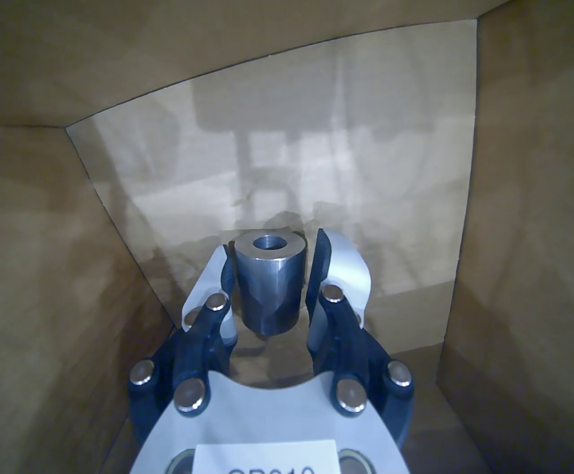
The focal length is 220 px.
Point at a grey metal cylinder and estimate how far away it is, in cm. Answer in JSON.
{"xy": [268, 287], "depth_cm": 10.7}
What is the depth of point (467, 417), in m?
0.16
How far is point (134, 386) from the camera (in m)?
0.06
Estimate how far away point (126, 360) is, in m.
0.13
